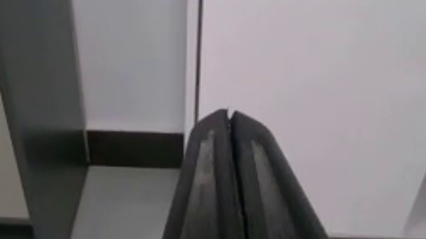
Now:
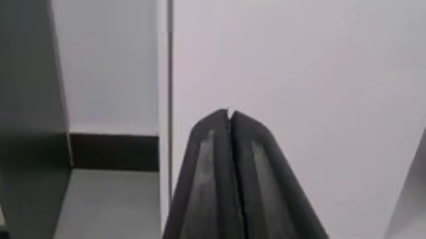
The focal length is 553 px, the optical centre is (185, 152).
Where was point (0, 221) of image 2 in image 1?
[25, 215]
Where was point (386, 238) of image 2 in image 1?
[405, 232]
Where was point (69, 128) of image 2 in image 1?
[86, 125]
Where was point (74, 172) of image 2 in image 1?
[91, 169]
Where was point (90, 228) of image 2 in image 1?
[108, 223]
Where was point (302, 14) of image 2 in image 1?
[328, 11]
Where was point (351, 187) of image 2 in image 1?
[371, 182]
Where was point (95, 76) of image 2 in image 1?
[113, 74]
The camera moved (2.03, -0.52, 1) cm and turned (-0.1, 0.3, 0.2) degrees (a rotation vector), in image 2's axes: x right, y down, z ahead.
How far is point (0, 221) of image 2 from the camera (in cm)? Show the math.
Same point in image 1: (25, 215)
Lens distortion: small
Corrected for the turn = (25, 215) rotated by (0.1, -0.3, -0.2) degrees = (22, 215)
Shift in x = 22 - 0 = 22 px
Pixels from centre = 22 - 185 = -163 px
Depth = (focal length * move right - pixels from centre * move ahead) / shift = (553 * 2.03 - (-163) * 1) / 22 = (1122.59 - (-163)) / 22 = 1285.59 / 22 = 58.4 cm
